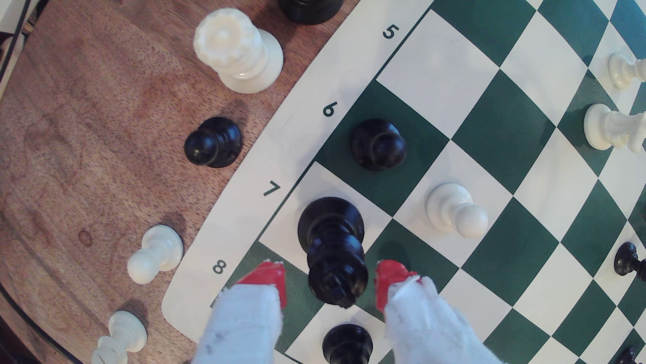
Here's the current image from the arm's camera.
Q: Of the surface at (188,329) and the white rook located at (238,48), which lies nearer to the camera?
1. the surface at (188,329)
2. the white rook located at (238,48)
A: 2
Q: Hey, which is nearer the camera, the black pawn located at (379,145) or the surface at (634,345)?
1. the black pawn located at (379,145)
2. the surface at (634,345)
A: 1
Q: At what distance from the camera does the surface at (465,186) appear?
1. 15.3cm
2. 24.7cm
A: 1
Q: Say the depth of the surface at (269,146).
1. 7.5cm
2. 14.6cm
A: 2
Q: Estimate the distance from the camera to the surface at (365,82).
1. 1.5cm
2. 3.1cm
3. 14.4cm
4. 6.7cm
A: 3
